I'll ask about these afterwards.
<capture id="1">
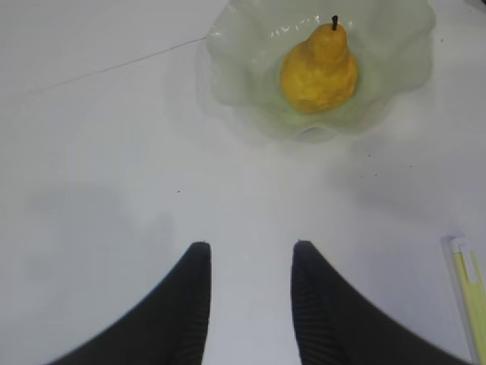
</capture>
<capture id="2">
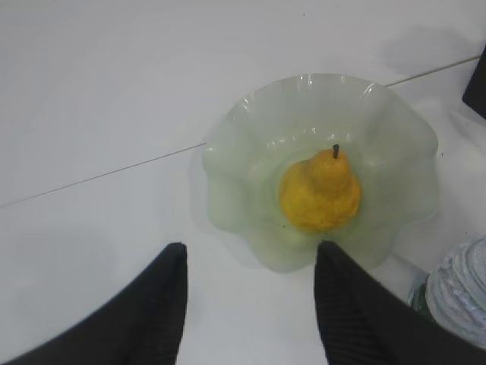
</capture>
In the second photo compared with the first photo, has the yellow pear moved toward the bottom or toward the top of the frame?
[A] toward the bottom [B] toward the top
A

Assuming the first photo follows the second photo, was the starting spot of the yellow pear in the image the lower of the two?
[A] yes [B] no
A

